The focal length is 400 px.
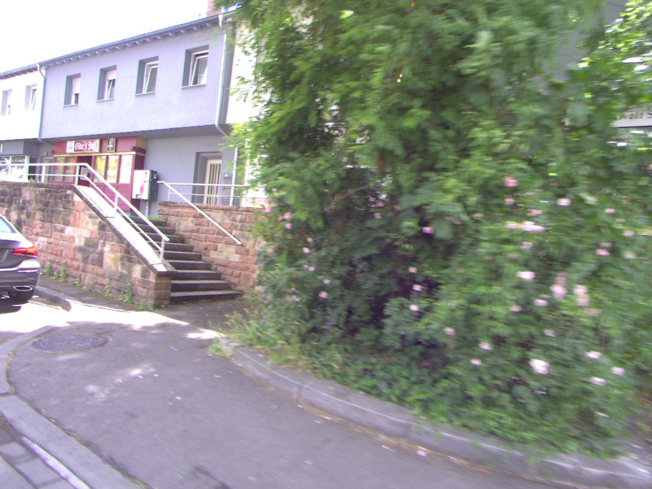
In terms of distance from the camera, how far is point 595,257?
9.37 ft

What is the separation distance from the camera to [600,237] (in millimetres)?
2755

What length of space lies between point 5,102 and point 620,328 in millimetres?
26664

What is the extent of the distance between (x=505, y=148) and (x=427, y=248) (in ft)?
5.51

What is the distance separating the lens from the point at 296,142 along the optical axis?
165 inches

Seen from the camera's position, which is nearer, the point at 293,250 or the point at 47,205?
the point at 293,250

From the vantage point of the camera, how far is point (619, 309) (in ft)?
8.99

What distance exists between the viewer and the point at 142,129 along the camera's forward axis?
1435 centimetres

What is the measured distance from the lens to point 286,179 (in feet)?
12.0

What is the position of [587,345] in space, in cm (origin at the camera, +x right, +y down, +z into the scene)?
(178, 66, 267)

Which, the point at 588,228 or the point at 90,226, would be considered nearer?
the point at 588,228

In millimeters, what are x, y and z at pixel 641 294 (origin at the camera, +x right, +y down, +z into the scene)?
(2271, 344, 2820)

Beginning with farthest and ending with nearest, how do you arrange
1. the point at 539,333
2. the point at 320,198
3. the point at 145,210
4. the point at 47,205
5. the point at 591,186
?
the point at 145,210 > the point at 47,205 > the point at 320,198 > the point at 591,186 > the point at 539,333

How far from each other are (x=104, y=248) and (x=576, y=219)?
7428 mm

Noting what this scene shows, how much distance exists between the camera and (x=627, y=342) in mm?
2865

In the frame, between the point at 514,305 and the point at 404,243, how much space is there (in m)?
1.12

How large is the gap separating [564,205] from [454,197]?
805 millimetres

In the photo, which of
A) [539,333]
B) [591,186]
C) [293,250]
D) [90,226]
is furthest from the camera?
[90,226]

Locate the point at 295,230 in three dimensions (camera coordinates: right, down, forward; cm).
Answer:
(-31, -13, 417)

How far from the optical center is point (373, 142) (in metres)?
2.97

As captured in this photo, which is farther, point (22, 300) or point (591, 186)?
point (22, 300)

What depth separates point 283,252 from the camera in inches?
172

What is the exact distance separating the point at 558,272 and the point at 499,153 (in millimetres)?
1224
